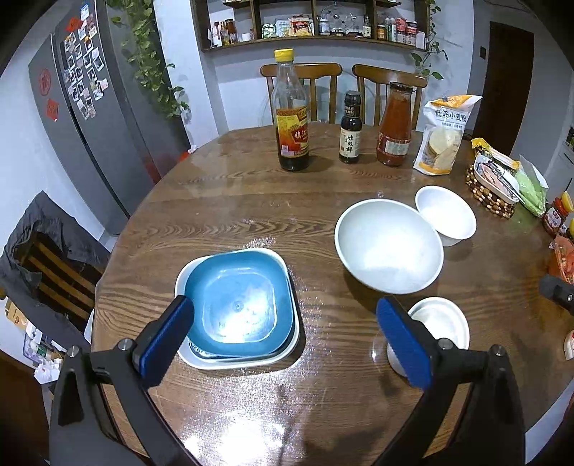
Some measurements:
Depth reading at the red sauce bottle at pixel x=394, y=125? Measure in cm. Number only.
36.5
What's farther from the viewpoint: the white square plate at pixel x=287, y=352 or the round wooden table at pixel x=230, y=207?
round wooden table
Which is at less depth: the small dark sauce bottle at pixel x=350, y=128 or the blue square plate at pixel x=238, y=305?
blue square plate
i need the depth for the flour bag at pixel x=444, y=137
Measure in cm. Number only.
33.9
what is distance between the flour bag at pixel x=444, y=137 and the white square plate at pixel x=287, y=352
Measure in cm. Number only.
47.8
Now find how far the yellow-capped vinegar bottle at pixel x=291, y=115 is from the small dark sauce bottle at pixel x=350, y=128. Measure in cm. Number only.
12.6
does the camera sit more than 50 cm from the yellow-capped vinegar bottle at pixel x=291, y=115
No.
